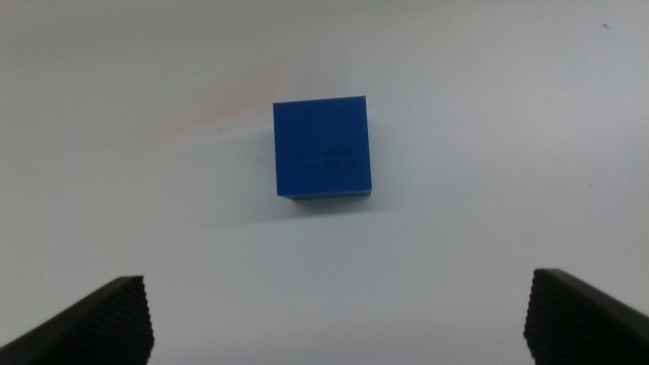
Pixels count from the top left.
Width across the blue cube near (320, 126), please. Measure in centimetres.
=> 4.9 cm
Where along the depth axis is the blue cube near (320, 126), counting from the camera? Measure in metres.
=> 0.240 m
